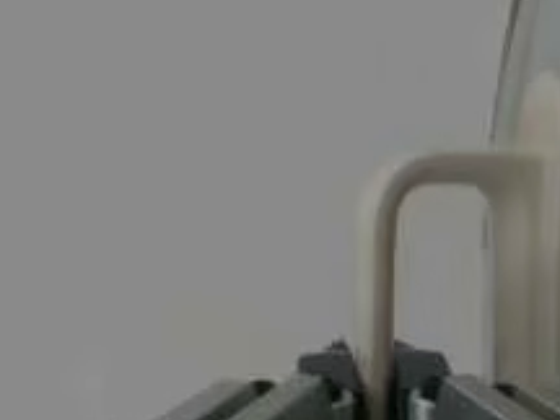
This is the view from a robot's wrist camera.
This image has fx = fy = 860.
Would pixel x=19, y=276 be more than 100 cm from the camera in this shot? No
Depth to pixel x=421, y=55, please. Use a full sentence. In camera coordinates, pixel x=421, y=55 has a depth of 51.8 cm.
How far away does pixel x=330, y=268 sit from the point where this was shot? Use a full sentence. In this image, the depth of pixel x=330, y=268 is roughly 52.1 cm.
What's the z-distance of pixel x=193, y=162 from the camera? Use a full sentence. The depth of pixel x=193, y=162 is 52.4 cm.
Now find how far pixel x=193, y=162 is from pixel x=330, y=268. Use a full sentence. The direct distance between pixel x=330, y=268 and pixel x=193, y=162 works out to 10.5 cm.
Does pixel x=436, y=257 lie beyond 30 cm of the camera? Yes
